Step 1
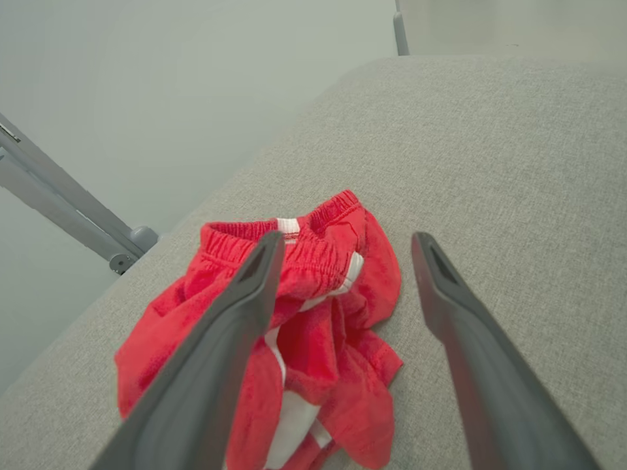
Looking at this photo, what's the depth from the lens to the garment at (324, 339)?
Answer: 5.9 inches
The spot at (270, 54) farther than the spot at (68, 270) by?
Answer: 4.7 inches
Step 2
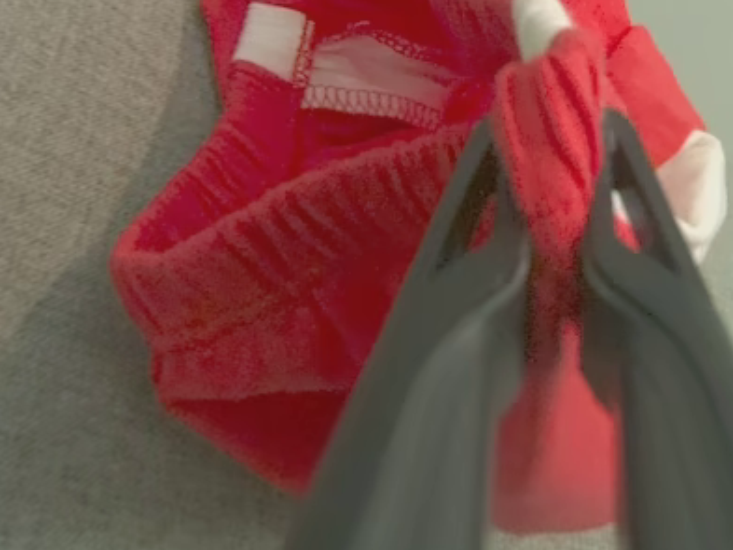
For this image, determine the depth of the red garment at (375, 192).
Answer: 5.4 inches
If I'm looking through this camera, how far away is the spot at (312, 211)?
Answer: 5.5 inches
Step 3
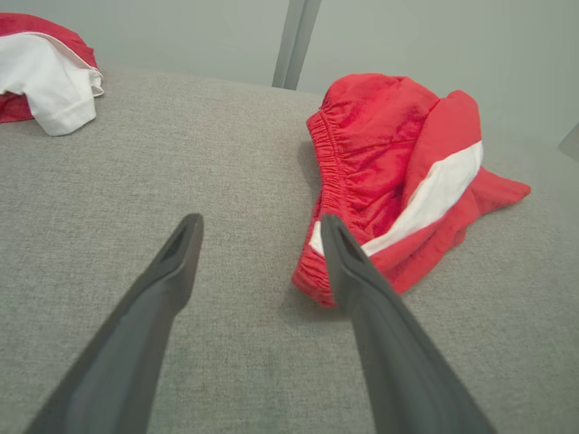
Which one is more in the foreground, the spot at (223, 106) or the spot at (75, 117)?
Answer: the spot at (75, 117)
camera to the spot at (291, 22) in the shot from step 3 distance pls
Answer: 25.6 inches
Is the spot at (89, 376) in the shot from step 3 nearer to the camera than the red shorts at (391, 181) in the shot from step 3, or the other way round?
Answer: the spot at (89, 376) in the shot from step 3
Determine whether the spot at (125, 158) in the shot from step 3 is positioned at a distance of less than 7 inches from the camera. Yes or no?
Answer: no
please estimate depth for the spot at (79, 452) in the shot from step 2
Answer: 6.4 inches
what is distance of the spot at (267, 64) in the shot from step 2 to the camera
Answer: 7.5 inches
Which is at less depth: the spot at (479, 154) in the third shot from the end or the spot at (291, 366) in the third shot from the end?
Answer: the spot at (291, 366) in the third shot from the end
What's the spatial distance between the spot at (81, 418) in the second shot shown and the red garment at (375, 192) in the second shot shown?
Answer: 2.6 inches
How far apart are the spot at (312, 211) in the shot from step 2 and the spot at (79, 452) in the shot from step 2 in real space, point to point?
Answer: 2.3 inches
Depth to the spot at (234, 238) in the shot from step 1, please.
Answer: 7.5 inches
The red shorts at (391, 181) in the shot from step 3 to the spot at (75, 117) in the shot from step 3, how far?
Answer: 10.3 inches
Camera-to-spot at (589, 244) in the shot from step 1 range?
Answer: 8.2 inches
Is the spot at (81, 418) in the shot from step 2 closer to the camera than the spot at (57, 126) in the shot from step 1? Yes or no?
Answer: yes
